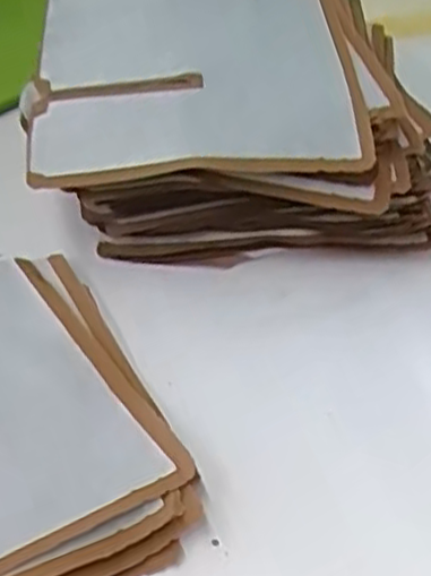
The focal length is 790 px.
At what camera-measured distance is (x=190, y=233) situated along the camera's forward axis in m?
0.470

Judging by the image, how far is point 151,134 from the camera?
1.602 ft

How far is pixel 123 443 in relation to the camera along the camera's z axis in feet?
1.194

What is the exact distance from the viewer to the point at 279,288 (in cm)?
46.3

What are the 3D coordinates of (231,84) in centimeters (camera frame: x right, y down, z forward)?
(1.0, -12.0, 48.5)

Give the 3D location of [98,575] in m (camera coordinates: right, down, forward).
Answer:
(-0.048, 0.118, 0.317)

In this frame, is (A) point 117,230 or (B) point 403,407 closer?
(B) point 403,407

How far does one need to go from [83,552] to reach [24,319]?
0.476ft

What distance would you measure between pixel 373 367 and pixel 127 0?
321 mm

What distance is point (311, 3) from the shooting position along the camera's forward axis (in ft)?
1.829

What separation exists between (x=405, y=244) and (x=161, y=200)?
0.488 ft

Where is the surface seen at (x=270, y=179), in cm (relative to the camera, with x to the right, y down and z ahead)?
(3.1, -5.9, 44.5)

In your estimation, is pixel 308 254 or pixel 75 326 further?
pixel 308 254

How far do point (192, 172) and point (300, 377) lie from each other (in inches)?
4.91

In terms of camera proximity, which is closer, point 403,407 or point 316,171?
point 403,407

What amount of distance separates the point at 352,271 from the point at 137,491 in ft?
0.663

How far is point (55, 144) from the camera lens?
473mm

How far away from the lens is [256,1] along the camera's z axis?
0.565 m

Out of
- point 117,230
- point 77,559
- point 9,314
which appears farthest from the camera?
point 117,230

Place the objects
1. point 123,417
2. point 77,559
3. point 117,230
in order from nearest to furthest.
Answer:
point 77,559 < point 123,417 < point 117,230

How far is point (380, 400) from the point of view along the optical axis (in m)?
0.407

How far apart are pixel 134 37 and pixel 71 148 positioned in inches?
4.60

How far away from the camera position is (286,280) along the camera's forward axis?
467 mm
